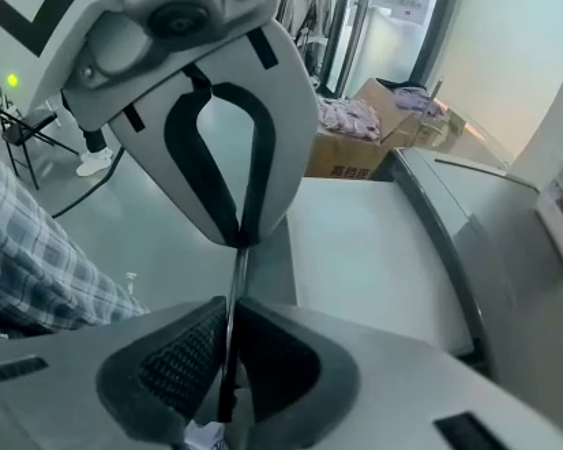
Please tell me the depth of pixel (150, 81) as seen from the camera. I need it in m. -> around 0.081 m
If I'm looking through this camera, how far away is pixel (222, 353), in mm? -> around 88 mm
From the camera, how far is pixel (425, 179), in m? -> around 0.186 m
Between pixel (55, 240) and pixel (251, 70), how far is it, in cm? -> around 36.3 cm
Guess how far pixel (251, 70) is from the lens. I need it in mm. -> around 91 mm
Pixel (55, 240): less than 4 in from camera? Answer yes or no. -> no
